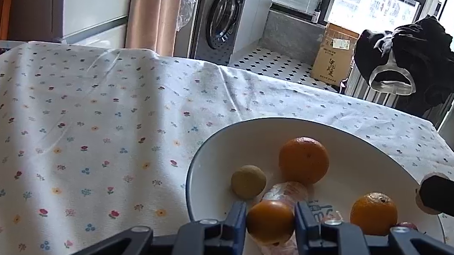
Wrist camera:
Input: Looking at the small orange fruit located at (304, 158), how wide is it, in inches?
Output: About 1.7 inches
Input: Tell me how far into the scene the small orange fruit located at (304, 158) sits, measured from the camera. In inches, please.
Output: About 10.2 inches
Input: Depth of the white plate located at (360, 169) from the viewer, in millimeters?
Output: About 292 millimeters
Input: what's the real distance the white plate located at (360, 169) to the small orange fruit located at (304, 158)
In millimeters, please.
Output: About 68 millimeters
